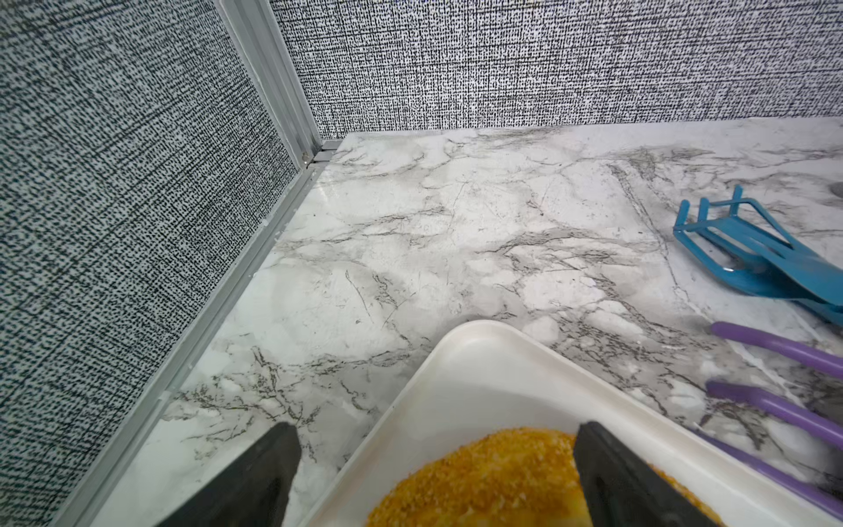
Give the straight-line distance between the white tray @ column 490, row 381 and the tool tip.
About 89 millimetres straight-line.
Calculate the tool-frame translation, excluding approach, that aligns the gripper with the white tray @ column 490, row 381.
It's 36 millimetres to the right and 48 millimetres down.
